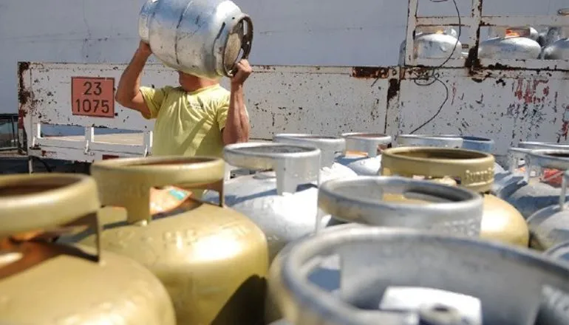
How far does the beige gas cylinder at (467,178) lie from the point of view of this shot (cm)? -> 175.7
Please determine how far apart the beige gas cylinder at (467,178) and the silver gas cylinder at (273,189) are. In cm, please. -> 43.4
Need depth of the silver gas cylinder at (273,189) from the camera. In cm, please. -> 188.8
